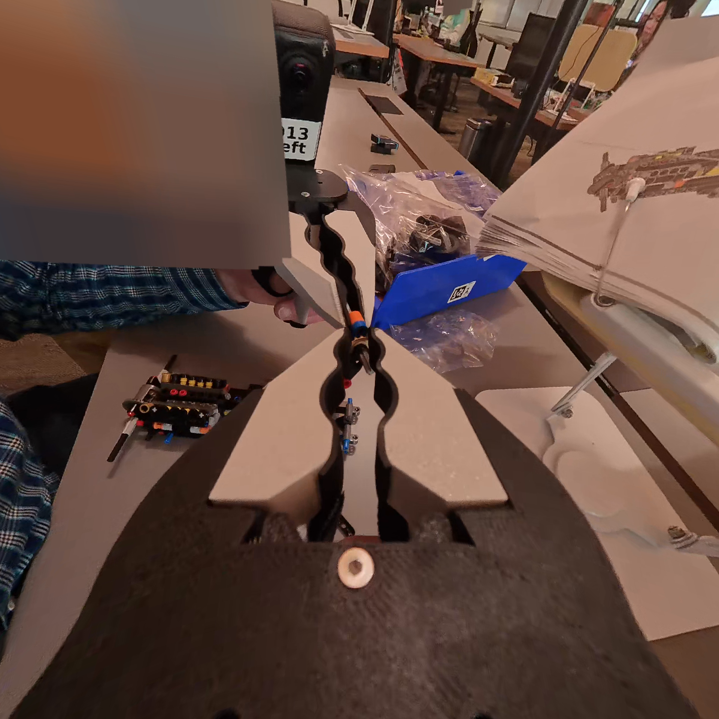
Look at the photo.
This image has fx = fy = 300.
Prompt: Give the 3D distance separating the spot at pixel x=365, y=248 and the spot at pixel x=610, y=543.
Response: 332 millimetres

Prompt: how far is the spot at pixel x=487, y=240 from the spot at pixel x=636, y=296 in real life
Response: 161 millimetres

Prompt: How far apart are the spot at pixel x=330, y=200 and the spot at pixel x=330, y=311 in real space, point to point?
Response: 104 millimetres

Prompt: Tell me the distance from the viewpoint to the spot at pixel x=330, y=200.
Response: 213 millimetres

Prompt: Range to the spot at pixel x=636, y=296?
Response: 179 millimetres

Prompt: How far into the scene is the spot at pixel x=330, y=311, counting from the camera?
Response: 157 millimetres

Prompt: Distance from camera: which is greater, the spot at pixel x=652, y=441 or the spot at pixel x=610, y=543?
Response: the spot at pixel x=652, y=441

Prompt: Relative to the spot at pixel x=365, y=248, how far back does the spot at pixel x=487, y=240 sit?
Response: 123 millimetres

